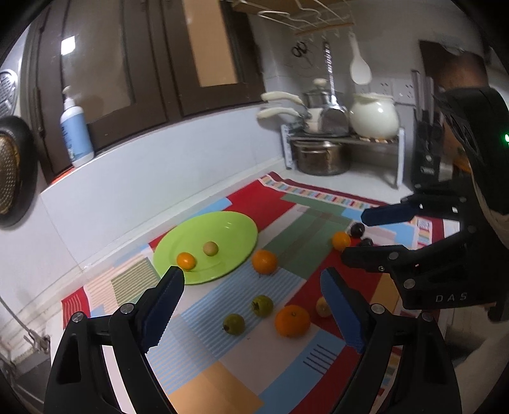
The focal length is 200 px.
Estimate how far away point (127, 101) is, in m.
0.35
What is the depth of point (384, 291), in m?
0.21
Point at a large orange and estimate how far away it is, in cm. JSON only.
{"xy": [292, 321], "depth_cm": 18.8}
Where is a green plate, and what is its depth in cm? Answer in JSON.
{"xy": [234, 231], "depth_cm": 39.9}
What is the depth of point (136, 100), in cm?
36.0
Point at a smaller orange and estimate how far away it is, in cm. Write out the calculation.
Position in the image: (186, 260)
Edge pixels: (177, 255), (194, 267)
Size in the image = sqrt((194 - 177)^2 + (267 - 255)^2) = 21 px
Physical size: about 3.6 cm
Depth = focal length * physical size / size in the image = 200 * 3.6 / 21 = 34.3 cm
